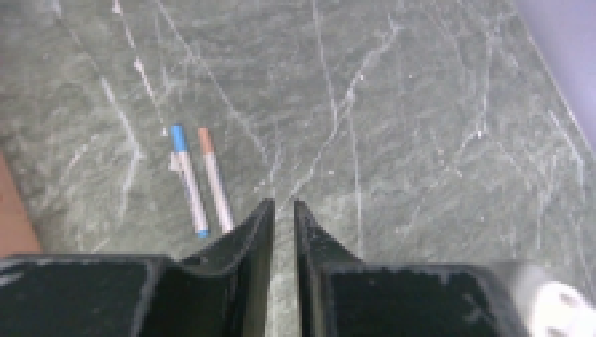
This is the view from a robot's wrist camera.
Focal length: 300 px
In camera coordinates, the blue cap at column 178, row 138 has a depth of 323 mm.
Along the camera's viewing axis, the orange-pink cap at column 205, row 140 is 333 mm out.
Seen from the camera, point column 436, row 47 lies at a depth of 452 mm.
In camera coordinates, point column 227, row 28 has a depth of 374 mm.
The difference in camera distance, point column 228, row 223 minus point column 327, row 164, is -49 mm.
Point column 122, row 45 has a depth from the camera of 338 mm.
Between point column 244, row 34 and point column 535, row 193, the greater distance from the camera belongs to point column 535, row 193.
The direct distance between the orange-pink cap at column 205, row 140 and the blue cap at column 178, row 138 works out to 28 mm.
